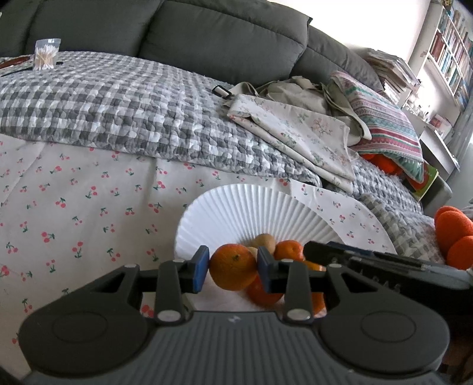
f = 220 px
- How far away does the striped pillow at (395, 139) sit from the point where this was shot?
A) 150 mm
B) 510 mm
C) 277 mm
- B)
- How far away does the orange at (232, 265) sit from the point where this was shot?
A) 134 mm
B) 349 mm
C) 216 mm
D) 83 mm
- A)
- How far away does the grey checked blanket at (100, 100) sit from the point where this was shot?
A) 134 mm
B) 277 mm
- B)
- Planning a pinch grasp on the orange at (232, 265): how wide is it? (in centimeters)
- 3.0 cm.
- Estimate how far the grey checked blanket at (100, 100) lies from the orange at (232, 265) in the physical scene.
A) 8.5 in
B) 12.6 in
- B)
